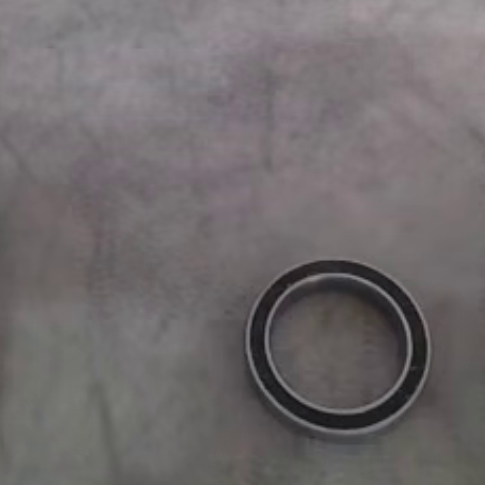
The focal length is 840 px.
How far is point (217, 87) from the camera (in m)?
0.117
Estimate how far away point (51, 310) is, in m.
0.100
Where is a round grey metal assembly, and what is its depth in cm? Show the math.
Position in the image: (365, 282)
Edge pixels: (246, 350), (428, 350)
Apparent span = 428 − 246 = 182 px
Actual span ≈ 2.1 cm
Depth = focal length × actual span / apparent span = 840 × 2.1 / 182 = 9.7 cm
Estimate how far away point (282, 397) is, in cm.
9.4
